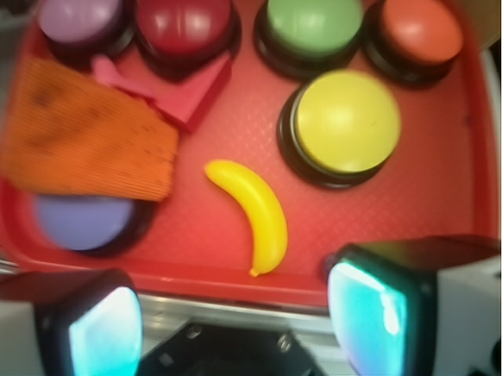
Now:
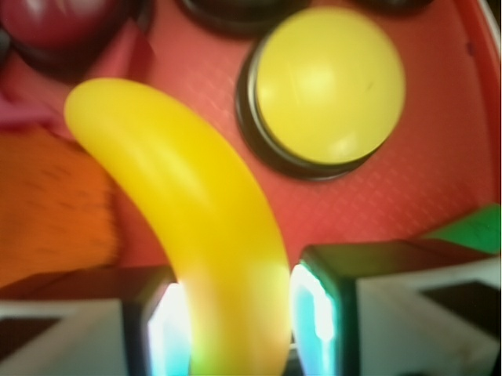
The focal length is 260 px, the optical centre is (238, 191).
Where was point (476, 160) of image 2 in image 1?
[458, 207]
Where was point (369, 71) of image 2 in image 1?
[375, 114]
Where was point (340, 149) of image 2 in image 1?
[345, 160]
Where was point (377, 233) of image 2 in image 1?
[365, 242]
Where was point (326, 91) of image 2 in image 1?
[343, 120]
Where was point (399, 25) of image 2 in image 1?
[411, 93]
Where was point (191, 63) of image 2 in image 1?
[255, 87]
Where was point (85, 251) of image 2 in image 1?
[150, 187]
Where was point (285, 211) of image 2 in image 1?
[296, 206]
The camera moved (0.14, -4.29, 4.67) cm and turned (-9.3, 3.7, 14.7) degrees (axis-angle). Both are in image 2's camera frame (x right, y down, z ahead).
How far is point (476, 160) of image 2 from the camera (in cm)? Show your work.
Same point in image 1: (458, 207)
Lens distortion: too large to triangulate
Depth ≈ 15.7 cm
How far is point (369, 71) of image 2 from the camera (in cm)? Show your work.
Same point in image 1: (375, 114)
Lens distortion: too large to triangulate
Depth ≈ 11.4 cm
